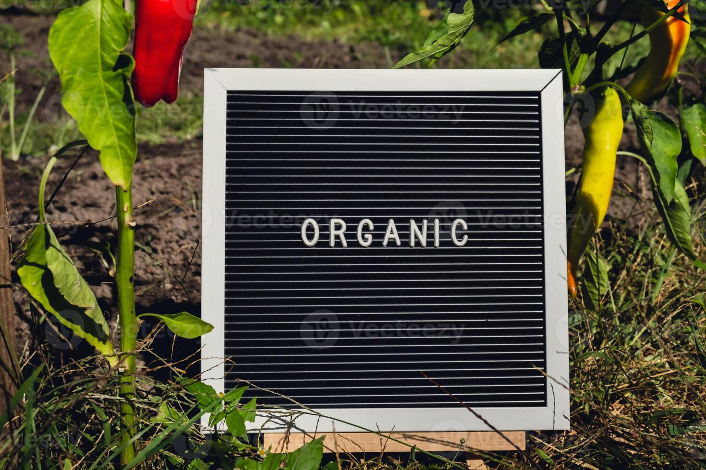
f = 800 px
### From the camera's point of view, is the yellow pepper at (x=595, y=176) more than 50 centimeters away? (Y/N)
Y

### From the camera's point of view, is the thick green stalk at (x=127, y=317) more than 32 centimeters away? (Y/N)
Y

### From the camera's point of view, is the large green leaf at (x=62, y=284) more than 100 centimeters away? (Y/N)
N

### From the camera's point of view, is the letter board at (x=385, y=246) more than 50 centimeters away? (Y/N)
Y

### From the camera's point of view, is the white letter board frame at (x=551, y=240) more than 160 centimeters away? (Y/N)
N

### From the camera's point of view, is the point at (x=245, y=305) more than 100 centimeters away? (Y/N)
N

